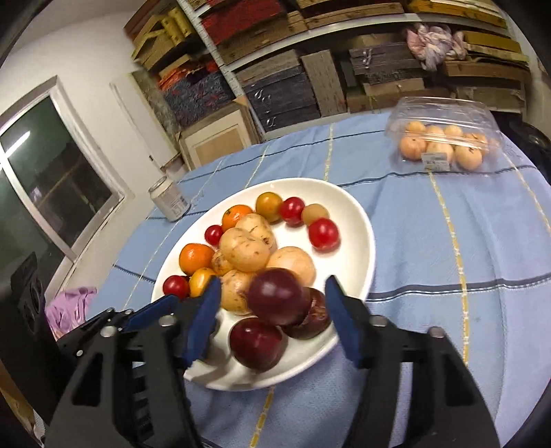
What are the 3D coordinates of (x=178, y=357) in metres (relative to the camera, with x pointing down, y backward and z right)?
(0.048, -0.061, -0.034)

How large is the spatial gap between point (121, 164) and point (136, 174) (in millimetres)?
139

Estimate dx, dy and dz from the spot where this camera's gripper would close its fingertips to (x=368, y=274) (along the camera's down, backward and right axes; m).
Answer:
(-0.003, -0.008, 0.067)

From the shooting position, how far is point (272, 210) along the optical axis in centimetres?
25.2

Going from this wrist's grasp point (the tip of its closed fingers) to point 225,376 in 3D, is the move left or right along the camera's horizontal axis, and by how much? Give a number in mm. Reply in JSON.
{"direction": "left", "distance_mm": 39}

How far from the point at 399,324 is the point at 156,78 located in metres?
1.93

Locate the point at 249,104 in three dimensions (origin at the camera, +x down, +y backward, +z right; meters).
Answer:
(-0.747, -1.136, -0.141)

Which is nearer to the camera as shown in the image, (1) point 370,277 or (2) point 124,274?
(1) point 370,277

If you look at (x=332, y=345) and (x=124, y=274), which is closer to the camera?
(x=332, y=345)

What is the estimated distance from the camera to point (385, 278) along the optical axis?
6.39 inches

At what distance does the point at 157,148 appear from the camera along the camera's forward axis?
4.338ft

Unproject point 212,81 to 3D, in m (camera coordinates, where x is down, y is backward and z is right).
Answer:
(-0.973, -1.133, -0.402)

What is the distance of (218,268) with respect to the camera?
0.21 metres

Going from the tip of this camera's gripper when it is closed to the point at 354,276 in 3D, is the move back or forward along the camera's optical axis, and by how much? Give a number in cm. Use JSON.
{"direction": "forward", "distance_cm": 2.8}

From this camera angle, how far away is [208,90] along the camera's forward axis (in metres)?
1.19

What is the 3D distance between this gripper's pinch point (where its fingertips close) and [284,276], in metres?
0.01

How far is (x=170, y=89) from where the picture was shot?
1.23 m

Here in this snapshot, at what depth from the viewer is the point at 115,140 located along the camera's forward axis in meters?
1.04

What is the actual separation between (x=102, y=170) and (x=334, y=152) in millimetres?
1446

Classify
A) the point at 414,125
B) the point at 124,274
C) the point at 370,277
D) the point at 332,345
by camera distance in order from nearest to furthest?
the point at 332,345 → the point at 370,277 → the point at 414,125 → the point at 124,274

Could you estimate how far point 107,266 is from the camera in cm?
102.4

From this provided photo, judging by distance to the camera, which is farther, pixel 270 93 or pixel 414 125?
pixel 270 93

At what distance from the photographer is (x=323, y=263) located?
0.20 m

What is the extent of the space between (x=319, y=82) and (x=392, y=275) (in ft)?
3.87

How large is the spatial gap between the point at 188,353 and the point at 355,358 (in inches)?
2.52

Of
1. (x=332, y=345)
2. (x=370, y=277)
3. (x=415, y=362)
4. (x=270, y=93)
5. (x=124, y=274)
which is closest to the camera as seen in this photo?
(x=415, y=362)

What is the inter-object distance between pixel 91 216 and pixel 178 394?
5.065ft
